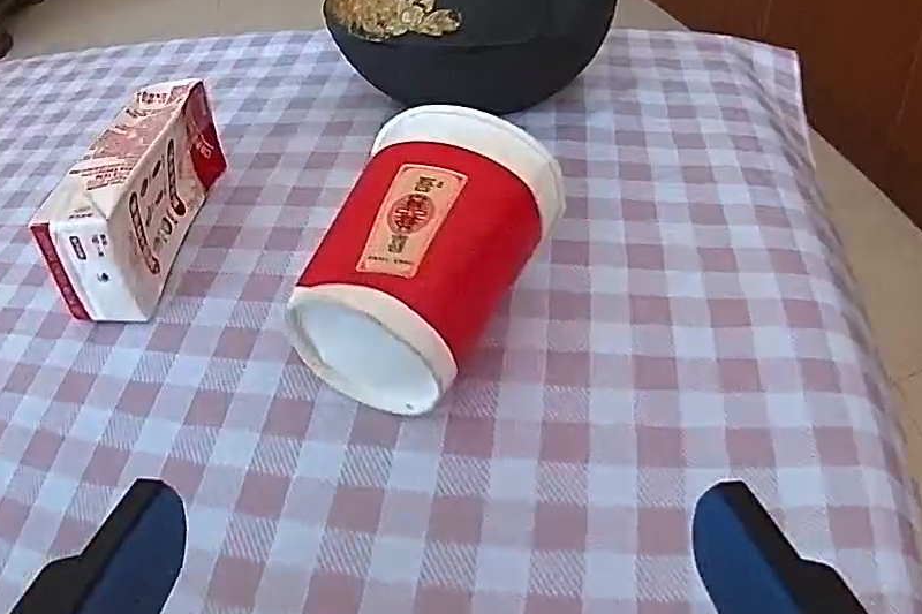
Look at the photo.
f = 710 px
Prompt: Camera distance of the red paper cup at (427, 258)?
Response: It's 19.5 cm away.

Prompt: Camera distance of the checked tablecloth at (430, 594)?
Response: It's 17.6 cm away.

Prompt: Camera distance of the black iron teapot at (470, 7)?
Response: It's 28.6 cm away.

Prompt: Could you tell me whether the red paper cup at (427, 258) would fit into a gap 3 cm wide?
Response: Nope.

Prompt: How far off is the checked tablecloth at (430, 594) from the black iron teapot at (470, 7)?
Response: About 23.1 cm.

